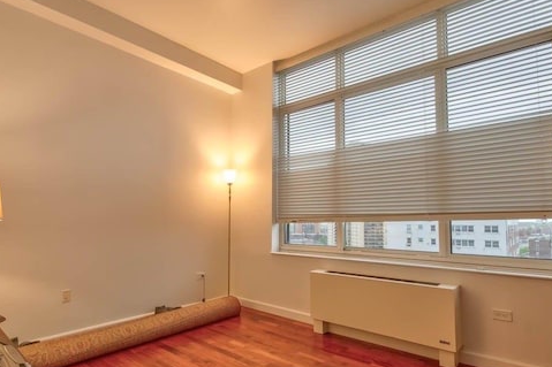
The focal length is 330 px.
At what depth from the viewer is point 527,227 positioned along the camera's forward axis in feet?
9.10

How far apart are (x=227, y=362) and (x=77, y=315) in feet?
4.99

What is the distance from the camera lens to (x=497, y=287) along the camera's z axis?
270cm

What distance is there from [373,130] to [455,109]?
2.46ft

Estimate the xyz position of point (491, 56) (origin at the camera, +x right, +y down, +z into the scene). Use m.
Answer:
(1.79, -1.05, 2.99)

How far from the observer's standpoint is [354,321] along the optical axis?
319 centimetres

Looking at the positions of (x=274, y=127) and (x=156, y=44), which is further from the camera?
(x=274, y=127)

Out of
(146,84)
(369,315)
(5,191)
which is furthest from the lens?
(146,84)

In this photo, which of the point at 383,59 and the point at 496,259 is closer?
the point at 496,259

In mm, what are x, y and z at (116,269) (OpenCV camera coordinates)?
(-1653, 899, 3277)

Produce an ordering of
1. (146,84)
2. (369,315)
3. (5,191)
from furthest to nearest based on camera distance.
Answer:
(146,84) → (369,315) → (5,191)

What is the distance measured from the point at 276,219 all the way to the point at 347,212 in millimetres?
988

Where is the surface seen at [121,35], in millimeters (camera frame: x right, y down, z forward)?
(-1558, -1481, 3314)

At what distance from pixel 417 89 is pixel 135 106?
2911mm

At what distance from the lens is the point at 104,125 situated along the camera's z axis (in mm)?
3309

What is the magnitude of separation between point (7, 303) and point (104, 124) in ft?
5.98

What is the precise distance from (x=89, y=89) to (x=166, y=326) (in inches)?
97.3

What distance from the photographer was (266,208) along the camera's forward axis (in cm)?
423

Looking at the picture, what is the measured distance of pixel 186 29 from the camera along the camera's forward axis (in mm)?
3593

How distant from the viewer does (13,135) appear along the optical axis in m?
2.68

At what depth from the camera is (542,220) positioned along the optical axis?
2.70 m

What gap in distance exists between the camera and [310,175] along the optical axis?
13.3 feet

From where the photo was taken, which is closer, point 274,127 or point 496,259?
point 496,259
